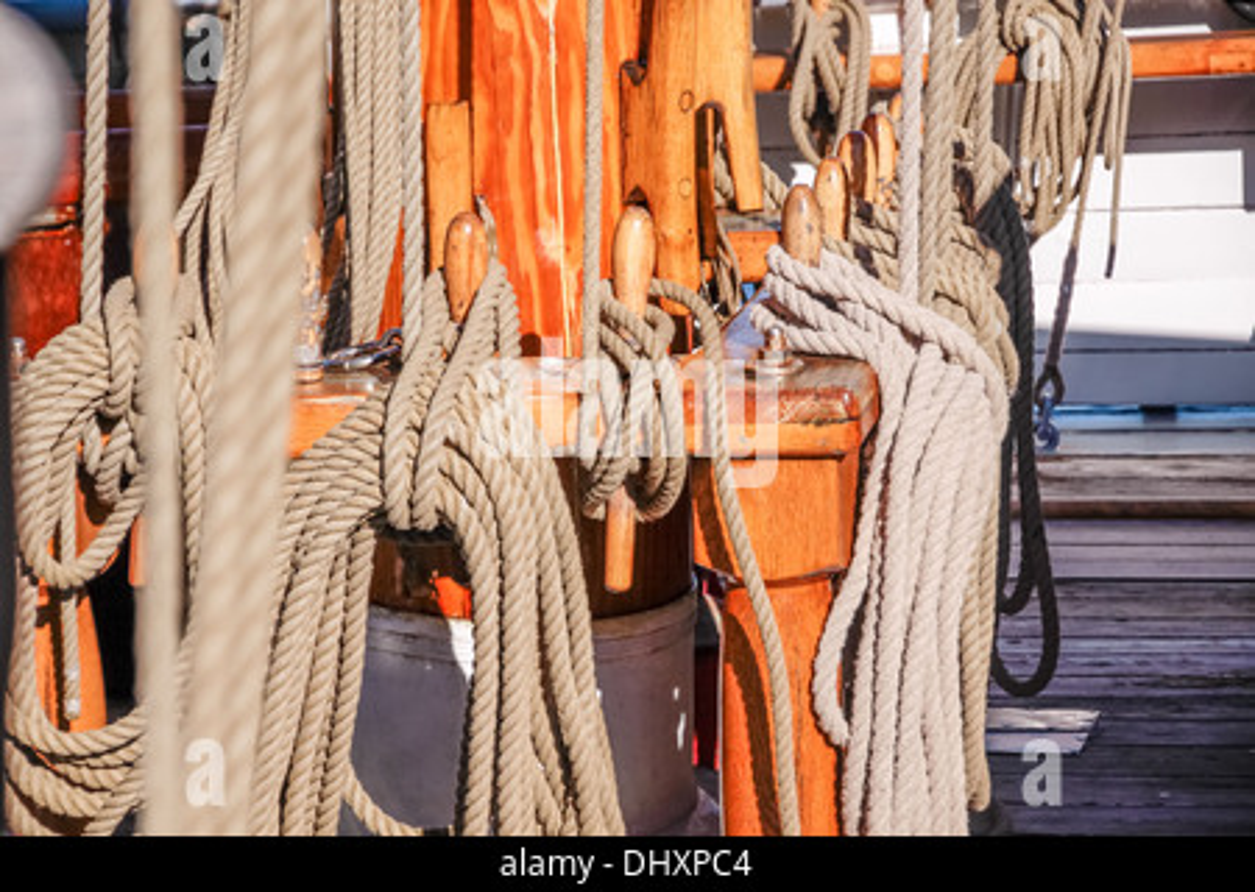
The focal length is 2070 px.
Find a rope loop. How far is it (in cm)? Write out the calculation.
Position in the image: (634, 413)
Endpoints: (609, 282), (640, 519)
Size in pixels = sqrt((640 - 609)^2 + (519 - 282)^2) = 239 px
True size ≈ 25.0 cm
Depth = focal length * true size / size in pixels = 2070 * 25.0 / 239 = 216.5 cm
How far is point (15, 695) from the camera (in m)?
2.23
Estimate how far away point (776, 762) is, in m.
2.21
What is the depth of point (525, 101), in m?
2.56
